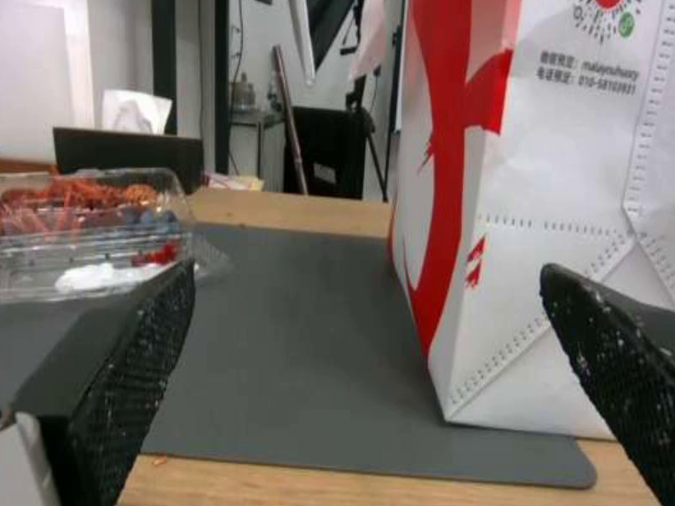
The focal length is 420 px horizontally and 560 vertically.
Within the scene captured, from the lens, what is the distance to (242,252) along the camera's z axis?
49.5cm

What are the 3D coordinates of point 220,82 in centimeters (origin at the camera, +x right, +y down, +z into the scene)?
(-40.4, -44.3, 141.6)

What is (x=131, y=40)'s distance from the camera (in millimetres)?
928

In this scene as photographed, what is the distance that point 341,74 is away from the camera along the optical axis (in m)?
2.753

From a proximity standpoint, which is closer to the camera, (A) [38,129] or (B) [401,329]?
(B) [401,329]

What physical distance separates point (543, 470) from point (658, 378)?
16.0cm

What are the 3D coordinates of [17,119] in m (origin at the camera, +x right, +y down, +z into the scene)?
(-0.608, -0.190, 0.767)

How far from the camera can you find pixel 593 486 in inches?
8.37

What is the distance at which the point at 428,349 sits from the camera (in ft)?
0.920

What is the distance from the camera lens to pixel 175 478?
0.196 metres

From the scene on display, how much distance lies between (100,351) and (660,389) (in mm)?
110

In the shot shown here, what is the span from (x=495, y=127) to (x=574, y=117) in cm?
4.0

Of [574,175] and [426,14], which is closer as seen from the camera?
[574,175]

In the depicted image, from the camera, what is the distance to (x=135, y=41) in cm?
94.1

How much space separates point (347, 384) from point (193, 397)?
96mm

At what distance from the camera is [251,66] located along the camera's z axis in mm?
2690

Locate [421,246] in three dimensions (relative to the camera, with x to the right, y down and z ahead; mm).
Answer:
(62, -4, 305)

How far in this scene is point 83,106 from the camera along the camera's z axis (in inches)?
31.07

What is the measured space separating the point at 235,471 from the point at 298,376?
0.270ft

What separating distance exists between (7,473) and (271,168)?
7.555 feet

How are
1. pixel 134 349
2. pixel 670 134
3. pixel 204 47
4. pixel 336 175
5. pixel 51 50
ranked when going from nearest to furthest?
pixel 134 349, pixel 670 134, pixel 51 50, pixel 204 47, pixel 336 175

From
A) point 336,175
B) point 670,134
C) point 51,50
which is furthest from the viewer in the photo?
point 336,175
